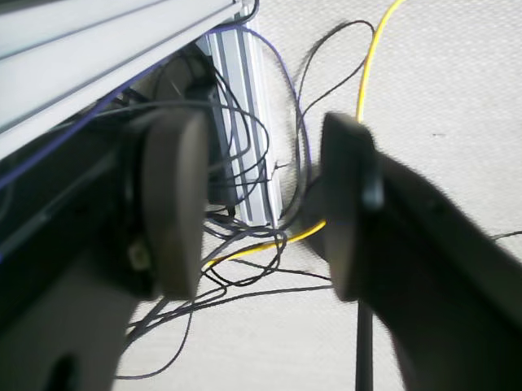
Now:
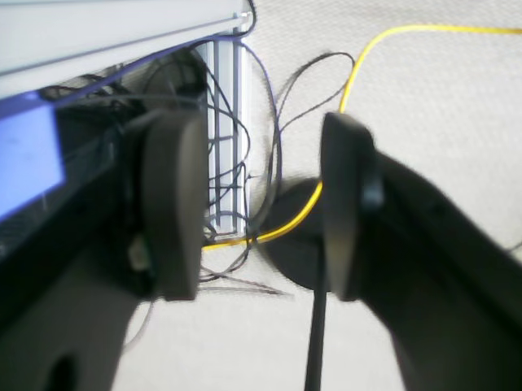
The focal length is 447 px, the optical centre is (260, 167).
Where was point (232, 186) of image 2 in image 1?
[259, 179]
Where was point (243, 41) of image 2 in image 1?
[249, 26]
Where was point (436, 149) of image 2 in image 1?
[480, 113]
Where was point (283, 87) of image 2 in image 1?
[300, 67]
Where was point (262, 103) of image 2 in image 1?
[279, 88]
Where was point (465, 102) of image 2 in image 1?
[510, 57]
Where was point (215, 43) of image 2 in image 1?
[218, 34]
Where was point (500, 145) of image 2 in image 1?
out of view
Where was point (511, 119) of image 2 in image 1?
out of view
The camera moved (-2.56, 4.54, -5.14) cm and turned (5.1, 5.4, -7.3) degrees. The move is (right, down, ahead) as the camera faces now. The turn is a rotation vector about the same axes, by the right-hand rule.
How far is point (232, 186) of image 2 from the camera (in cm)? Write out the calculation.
Same point in image 1: (259, 179)
Lens distortion: small
Corrected for the turn = (259, 179) rotated by (-5.1, -5.4, 7.3) degrees = (213, 216)
Parallax in y = 216 - 186 = 30 px
Pixels from centre = 216 - 167 = 49 px
Depth = (focal length · move down - pixels from centre · move ahead) / parallax = (447 · 4.54 - 49 · (-5.14)) / 30 = (2029.38 - (-251.86)) / 30 = 2281.24 / 30 = 76.0 cm
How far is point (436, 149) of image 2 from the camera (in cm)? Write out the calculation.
Same point in image 1: (480, 113)
Lens distortion: small
Corrected for the turn = (480, 113) rotated by (-5.1, -5.4, 7.3) degrees = (431, 179)
Parallax in y = 179 - 149 = 30 px
Pixels from centre = 179 - 167 = 12 px
Depth = (focal length · move down - pixels from centre · move ahead) / parallax = (447 · 4.54 - 12 · (-5.14)) / 30 = (2029.38 - (-61.68)) / 30 = 2091.06 / 30 = 69.7 cm
